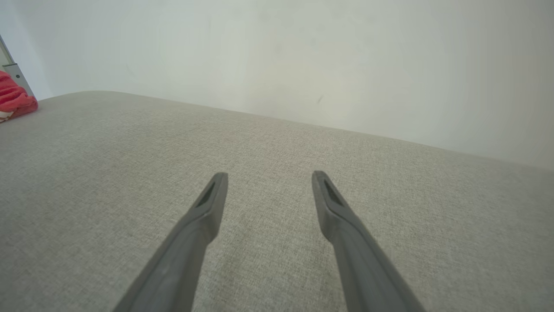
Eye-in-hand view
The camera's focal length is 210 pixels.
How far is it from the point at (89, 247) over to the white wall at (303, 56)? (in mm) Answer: 437 mm
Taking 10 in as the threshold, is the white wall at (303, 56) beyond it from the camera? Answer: yes
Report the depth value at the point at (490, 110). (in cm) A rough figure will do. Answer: 35 cm
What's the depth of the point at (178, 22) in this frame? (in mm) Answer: 485 mm
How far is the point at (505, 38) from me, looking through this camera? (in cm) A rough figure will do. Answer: 30 cm
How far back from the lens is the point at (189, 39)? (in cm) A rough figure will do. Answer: 50 cm
